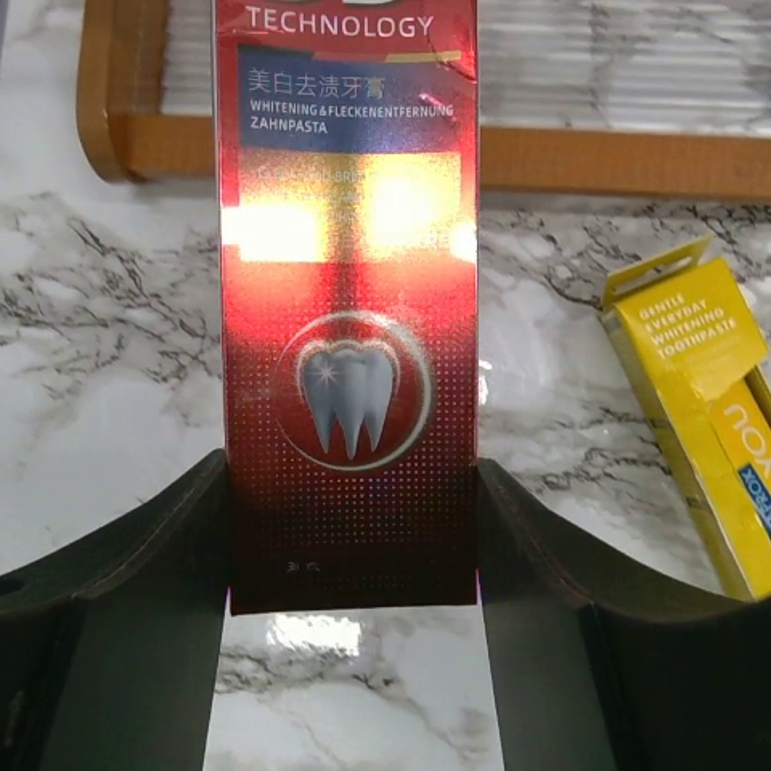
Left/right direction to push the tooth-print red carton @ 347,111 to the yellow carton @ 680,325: right.
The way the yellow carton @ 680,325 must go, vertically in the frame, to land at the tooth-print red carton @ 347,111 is up.
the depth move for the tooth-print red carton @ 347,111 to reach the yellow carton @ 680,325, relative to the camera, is farther
